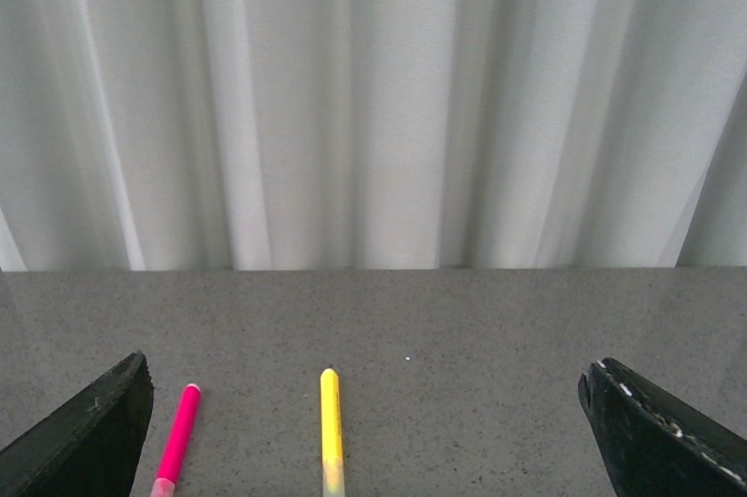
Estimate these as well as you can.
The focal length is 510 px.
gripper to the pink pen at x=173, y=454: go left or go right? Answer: left
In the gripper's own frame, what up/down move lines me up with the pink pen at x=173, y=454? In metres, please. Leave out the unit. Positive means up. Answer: -0.249
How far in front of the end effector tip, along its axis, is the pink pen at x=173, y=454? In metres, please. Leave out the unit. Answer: 0.178
